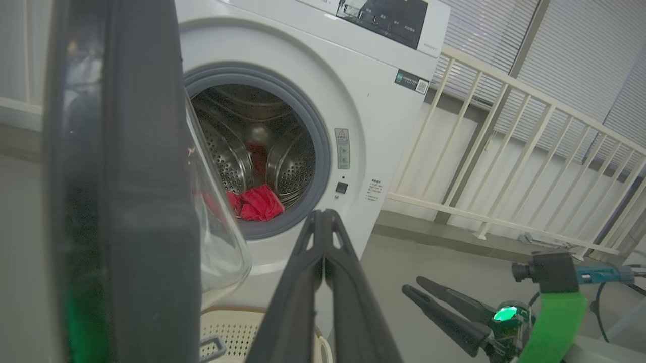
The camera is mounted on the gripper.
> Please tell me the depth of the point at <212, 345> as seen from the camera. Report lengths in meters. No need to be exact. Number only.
0.54
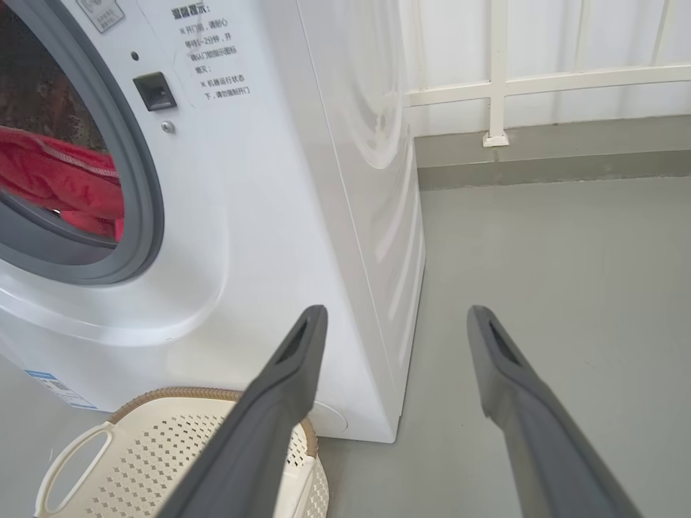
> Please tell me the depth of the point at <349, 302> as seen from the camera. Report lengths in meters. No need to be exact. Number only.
0.31
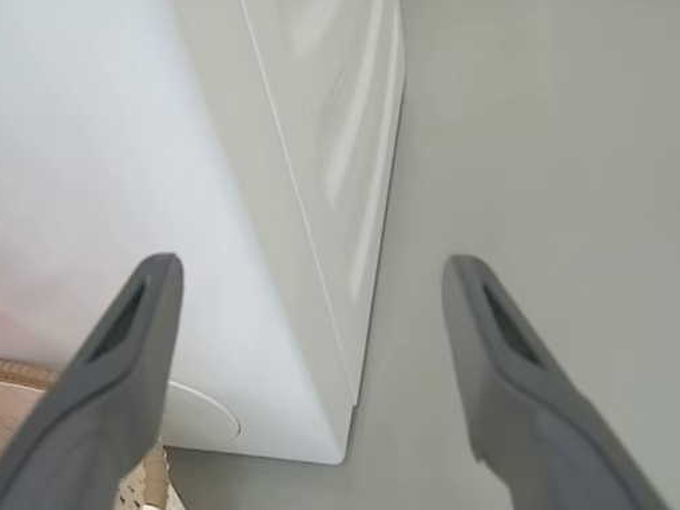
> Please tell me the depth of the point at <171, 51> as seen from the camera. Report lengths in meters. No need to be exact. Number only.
0.18
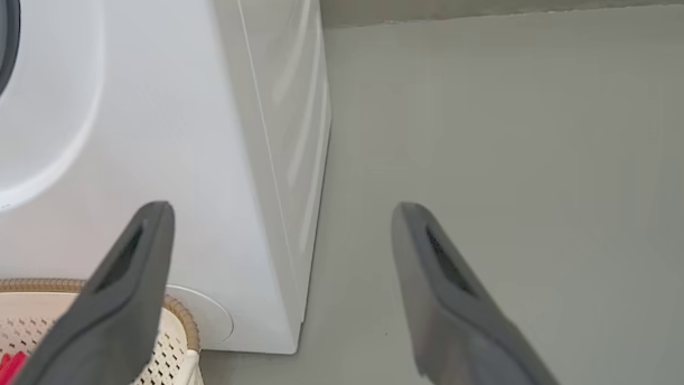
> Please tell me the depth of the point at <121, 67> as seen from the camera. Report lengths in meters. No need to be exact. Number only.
0.34
